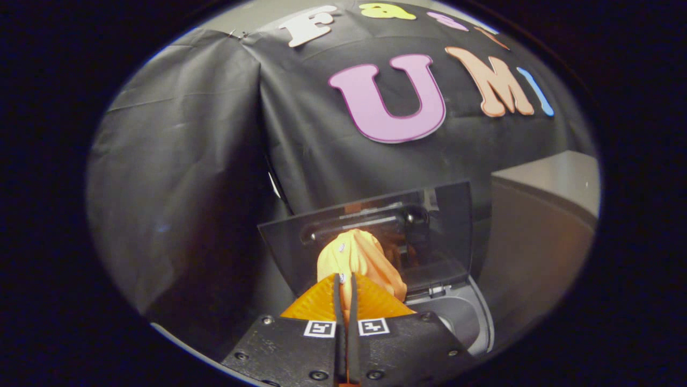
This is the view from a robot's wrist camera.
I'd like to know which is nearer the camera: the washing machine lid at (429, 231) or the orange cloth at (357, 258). The orange cloth is nearer the lens.
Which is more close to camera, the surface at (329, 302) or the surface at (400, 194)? The closer one is the surface at (329, 302).
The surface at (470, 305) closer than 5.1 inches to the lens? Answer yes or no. No
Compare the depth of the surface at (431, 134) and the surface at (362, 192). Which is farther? I'd go with the surface at (362, 192).
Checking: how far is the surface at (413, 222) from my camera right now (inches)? 9 inches or so.
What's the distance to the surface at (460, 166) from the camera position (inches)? I'd say 17 inches.
